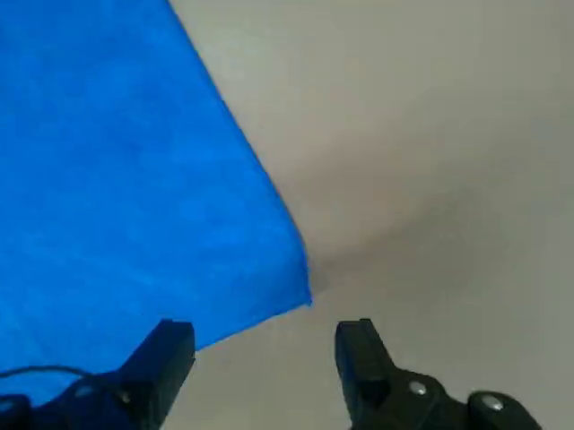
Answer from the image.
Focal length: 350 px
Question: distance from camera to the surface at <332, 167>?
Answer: About 0.238 meters from the camera.

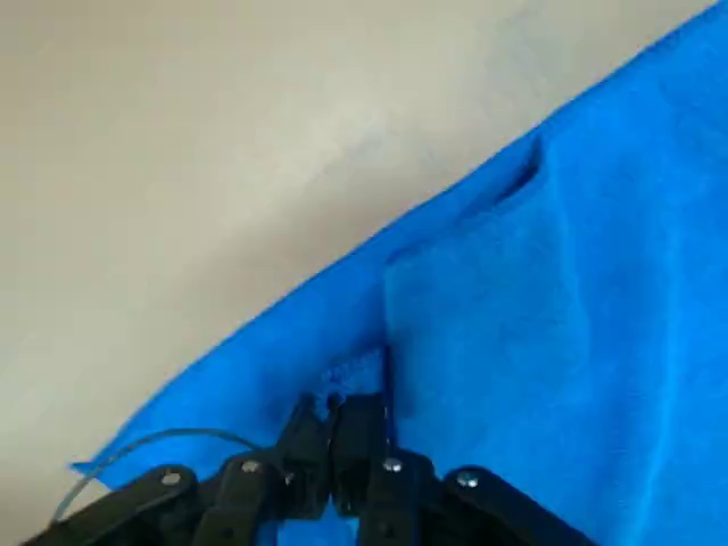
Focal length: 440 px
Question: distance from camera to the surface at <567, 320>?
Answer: About 0.204 meters from the camera.

